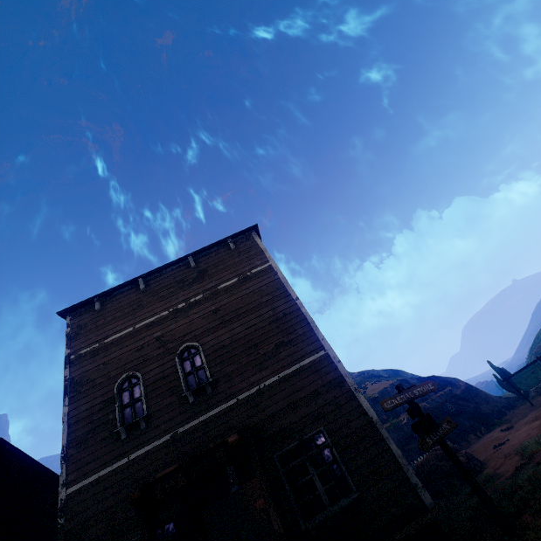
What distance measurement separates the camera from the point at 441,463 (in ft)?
40.1

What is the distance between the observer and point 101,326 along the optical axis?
10339 millimetres

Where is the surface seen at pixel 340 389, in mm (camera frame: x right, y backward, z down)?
(1921, -7697, 3276)

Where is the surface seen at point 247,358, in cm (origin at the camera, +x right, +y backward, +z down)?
(-70, -867, 274)

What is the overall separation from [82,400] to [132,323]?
2.67m

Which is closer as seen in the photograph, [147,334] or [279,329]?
[279,329]

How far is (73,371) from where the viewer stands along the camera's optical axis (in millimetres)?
9387

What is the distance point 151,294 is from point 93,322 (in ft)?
7.52

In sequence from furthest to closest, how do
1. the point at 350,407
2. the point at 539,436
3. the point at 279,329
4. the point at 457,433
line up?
the point at 457,433, the point at 539,436, the point at 279,329, the point at 350,407

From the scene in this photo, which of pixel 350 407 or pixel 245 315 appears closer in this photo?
pixel 350 407

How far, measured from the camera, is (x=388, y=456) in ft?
21.8

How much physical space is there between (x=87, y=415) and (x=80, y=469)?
4.46ft

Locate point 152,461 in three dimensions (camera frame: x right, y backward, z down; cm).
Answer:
(-307, -737, 501)

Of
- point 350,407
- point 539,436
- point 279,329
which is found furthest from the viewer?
point 539,436

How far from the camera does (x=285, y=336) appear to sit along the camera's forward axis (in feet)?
29.2

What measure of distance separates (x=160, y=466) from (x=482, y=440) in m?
19.5

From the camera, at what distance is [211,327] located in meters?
9.56

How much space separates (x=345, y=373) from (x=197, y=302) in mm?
5643

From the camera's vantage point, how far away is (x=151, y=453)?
7.50m

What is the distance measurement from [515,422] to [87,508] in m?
23.2

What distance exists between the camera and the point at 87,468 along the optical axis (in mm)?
7529

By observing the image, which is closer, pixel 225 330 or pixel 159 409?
pixel 159 409

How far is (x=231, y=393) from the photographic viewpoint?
8.10 metres
